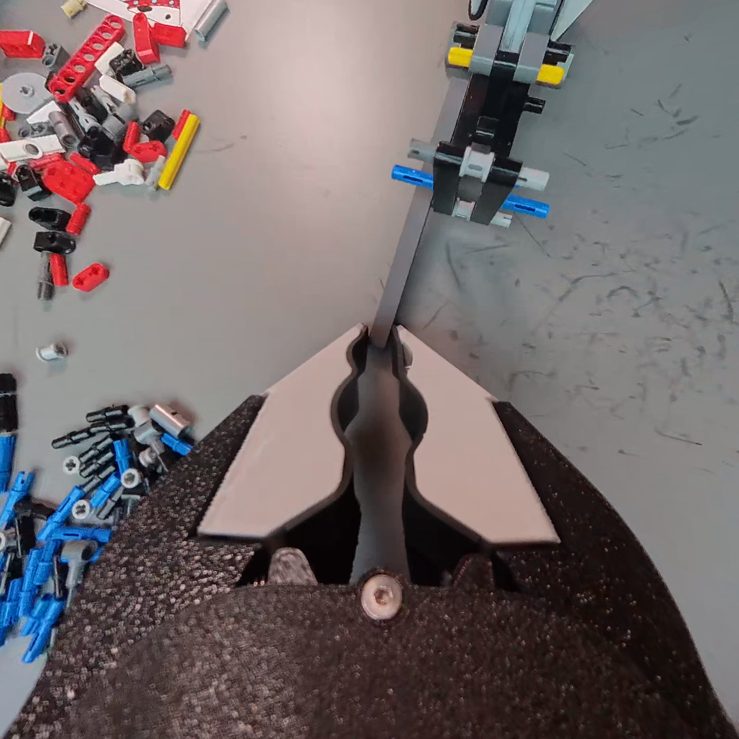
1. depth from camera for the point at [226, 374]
Approximately 15.9 centimeters
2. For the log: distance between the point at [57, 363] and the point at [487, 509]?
Approximately 19.3 centimeters
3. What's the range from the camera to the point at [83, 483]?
Approximately 15.7 centimeters
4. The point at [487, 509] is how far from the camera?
Approximately 6.8 centimeters
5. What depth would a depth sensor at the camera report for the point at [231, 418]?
Approximately 9.1 centimeters
